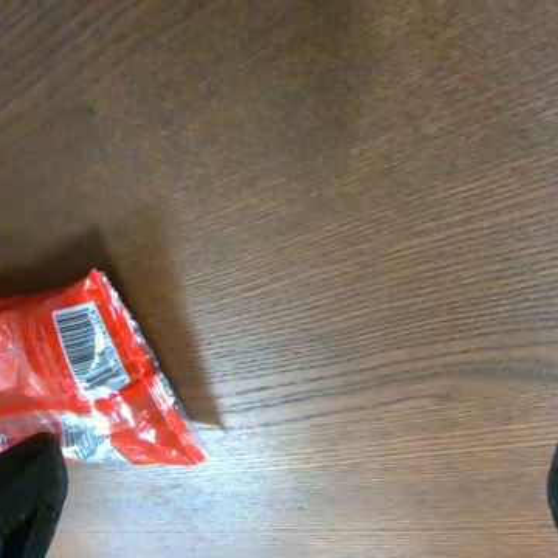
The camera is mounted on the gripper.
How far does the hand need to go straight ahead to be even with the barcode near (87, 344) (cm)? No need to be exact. 12 centimeters or so.
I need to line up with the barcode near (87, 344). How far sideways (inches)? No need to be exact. Roughly 4 inches to the left.
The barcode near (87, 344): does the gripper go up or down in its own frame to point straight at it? Move down.
